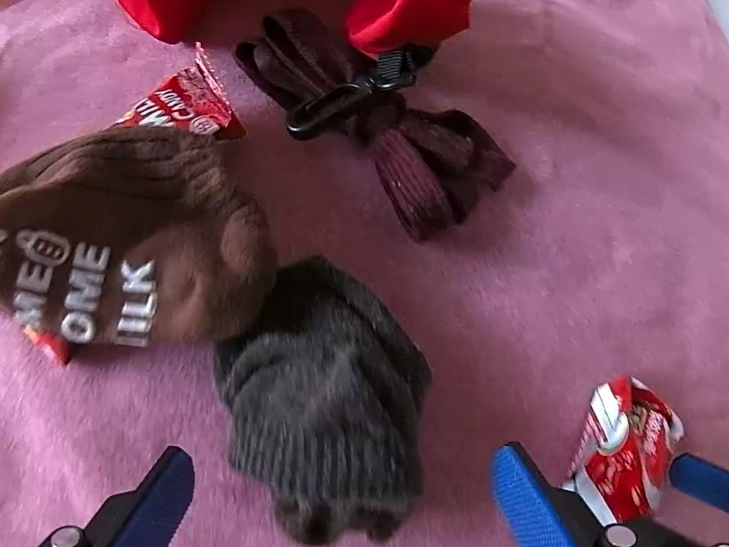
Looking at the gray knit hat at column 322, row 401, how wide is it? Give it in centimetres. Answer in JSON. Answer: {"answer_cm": 5.9}
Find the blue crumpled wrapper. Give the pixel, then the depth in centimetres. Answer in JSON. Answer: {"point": null, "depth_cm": null}
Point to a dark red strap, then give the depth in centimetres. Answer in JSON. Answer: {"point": [398, 152], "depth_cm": 12.8}
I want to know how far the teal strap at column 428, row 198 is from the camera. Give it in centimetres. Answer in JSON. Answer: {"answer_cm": null}
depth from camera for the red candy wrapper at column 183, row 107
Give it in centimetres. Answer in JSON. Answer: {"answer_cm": 11.0}
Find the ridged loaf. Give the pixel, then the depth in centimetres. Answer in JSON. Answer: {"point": null, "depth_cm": null}
